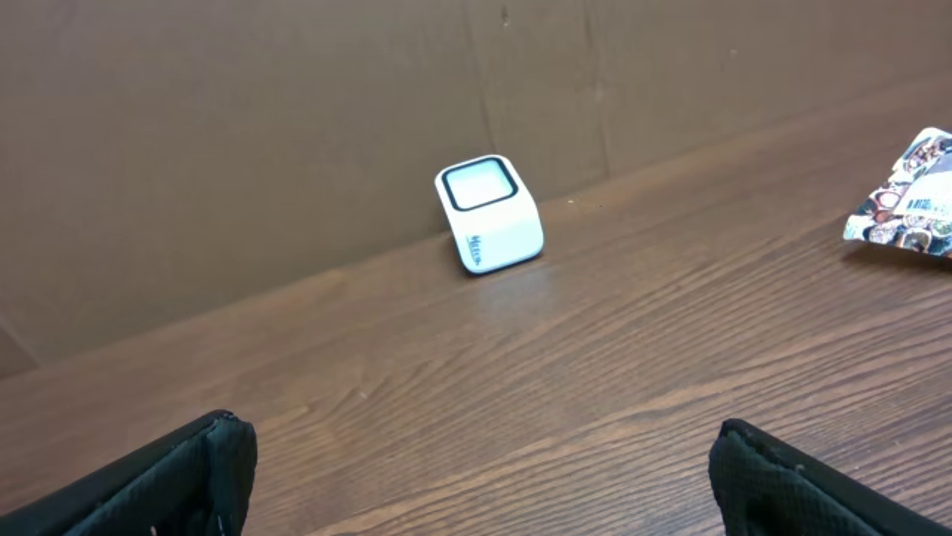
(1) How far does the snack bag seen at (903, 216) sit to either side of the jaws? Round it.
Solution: Just about 31 centimeters to the right.
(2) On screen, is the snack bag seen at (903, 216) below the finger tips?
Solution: No.
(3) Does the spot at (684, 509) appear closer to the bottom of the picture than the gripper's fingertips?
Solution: Yes.
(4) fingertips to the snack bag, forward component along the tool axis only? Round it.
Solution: About 27 centimeters.
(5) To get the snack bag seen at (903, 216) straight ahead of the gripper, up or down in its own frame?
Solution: You'd move down.
